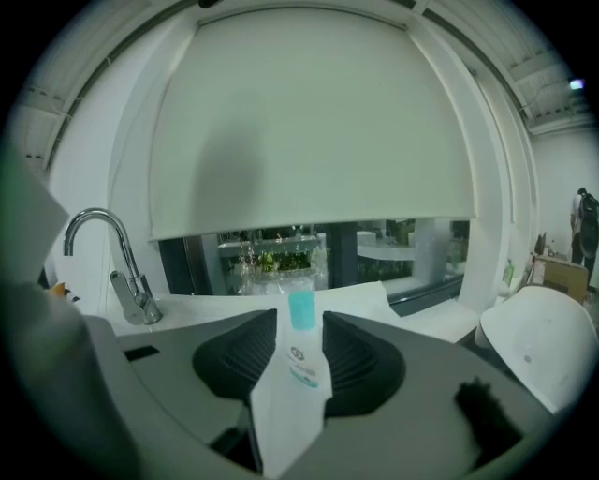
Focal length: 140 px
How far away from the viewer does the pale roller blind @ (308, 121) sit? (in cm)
37.1 cm
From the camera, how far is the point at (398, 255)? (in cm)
104.6 cm
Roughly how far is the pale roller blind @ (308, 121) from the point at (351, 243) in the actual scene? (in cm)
43.6 cm
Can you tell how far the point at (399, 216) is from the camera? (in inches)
16.8 in
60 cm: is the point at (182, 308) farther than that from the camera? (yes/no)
no
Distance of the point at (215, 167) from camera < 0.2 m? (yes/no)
no
